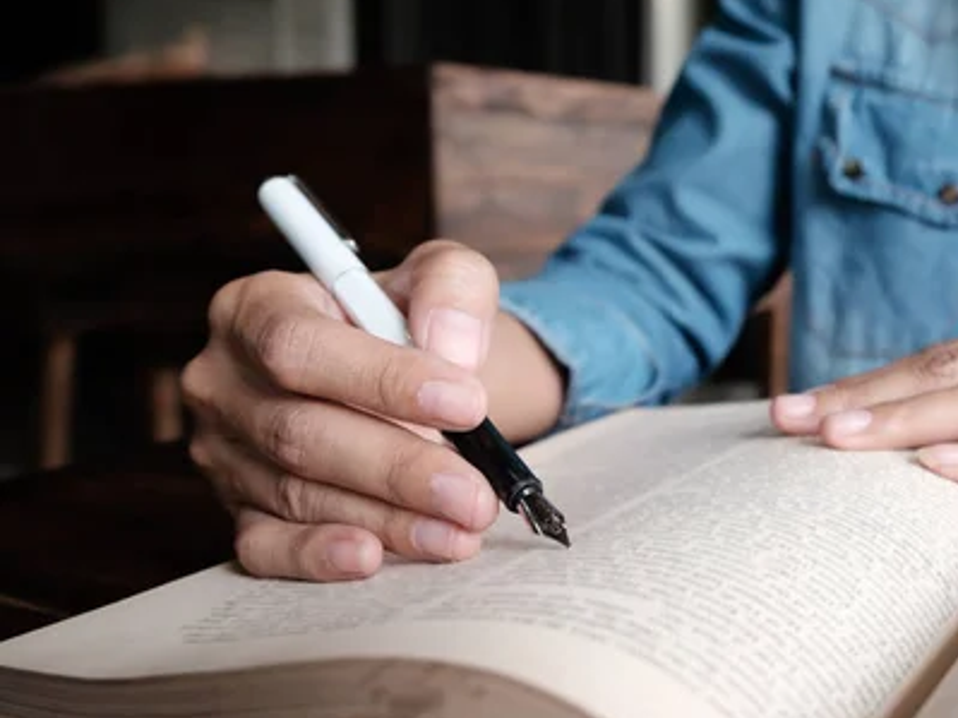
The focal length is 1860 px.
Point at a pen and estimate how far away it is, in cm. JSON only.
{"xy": [394, 330], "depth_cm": 58.8}
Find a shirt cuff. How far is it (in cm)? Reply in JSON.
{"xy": [587, 346], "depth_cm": 74.2}
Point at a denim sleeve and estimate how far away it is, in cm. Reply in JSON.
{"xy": [683, 210], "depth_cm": 86.7}
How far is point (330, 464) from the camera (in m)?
0.559
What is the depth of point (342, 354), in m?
0.557
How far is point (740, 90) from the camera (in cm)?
91.8
